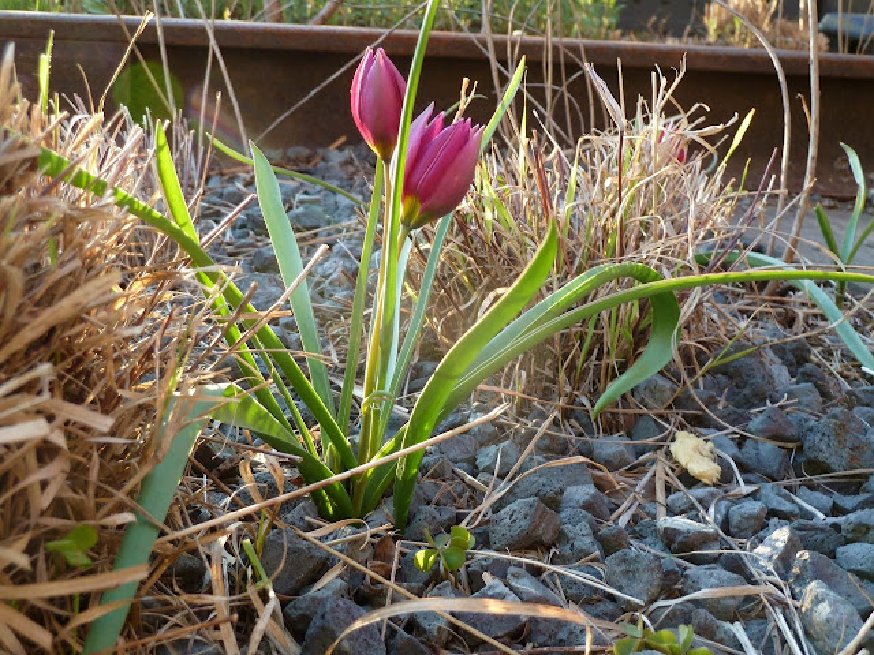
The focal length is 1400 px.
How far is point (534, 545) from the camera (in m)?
0.717
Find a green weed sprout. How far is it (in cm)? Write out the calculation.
Location: (445, 551)
Endpoints: (415, 565), (473, 536)
Apparent size = √((473 − 415)² + (565 − 536)²) = 65 px
Actual size ≈ 3.1 cm
Distance from the camera = focal length × actual size ÷ apparent size = 1400 × 3.1 ÷ 65 = 66.8 cm
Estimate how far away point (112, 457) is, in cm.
58.4
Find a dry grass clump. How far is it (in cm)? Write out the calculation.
Location: (596, 228)
Endpoints: (445, 343), (724, 127)
Apparent size = √((724 − 445)² + (343 − 127)²) = 353 px
Actual size ≈ 22.7 cm
Distance from the camera = focal length × actual size ÷ apparent size = 1400 × 22.7 ÷ 353 = 90.0 cm
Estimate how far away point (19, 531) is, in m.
0.532
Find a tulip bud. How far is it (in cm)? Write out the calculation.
Location: (437, 167)
Endpoints: (418, 227), (452, 123)
Apparent size = √((452 − 418)² + (227 − 123)²) = 109 px
Actual size ≈ 5.1 cm
Distance from the camera = focal length × actual size ÷ apparent size = 1400 × 5.1 ÷ 109 = 65.5 cm
